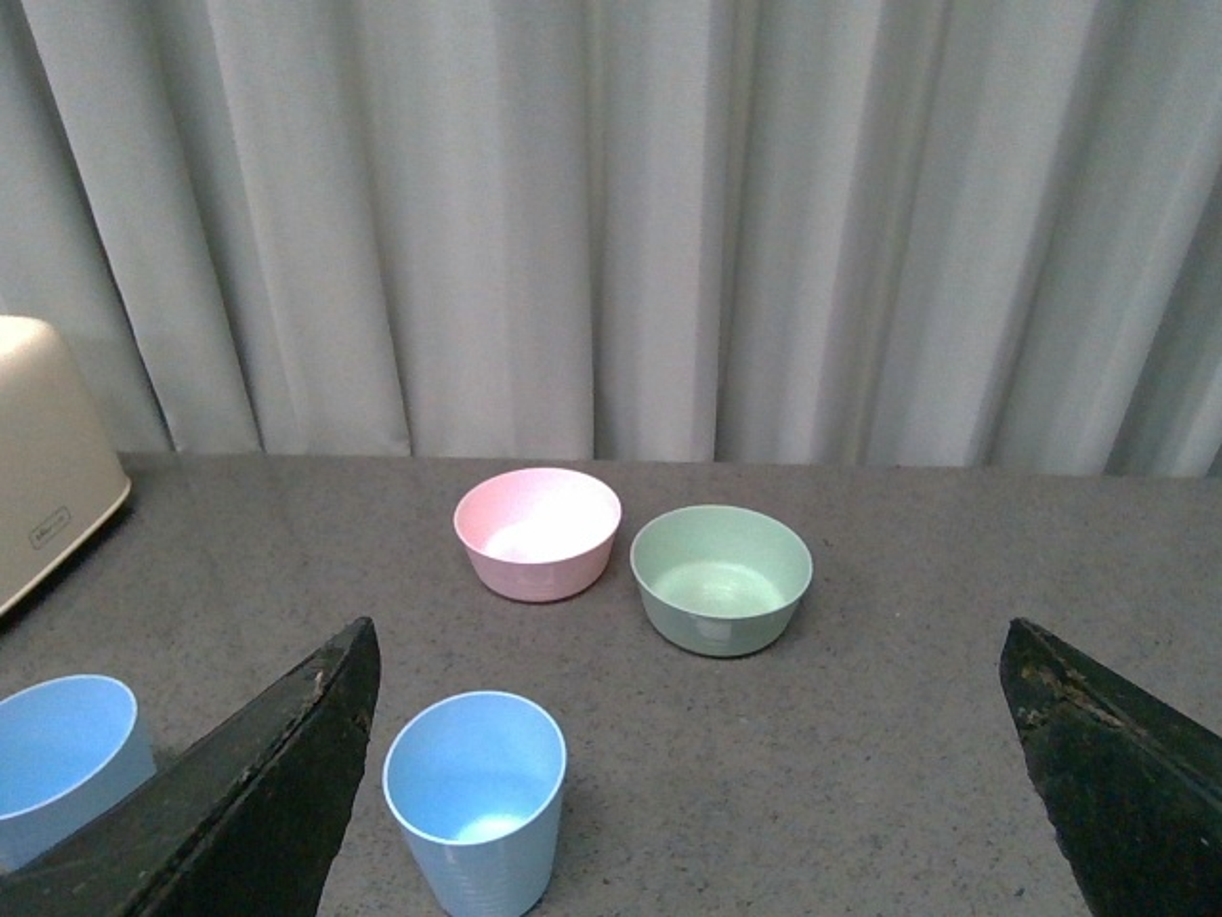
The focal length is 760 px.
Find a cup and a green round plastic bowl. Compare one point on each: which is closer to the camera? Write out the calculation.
Cup: at (472, 772), depth ≈ 37.0 cm
Green round plastic bowl: at (722, 574), depth ≈ 54.9 cm
Depths: 37.0 < 54.9
Answer: cup
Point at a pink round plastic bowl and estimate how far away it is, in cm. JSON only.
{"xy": [537, 526], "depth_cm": 60.1}
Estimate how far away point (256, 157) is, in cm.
55.8
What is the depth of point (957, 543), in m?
0.593
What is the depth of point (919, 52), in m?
0.561
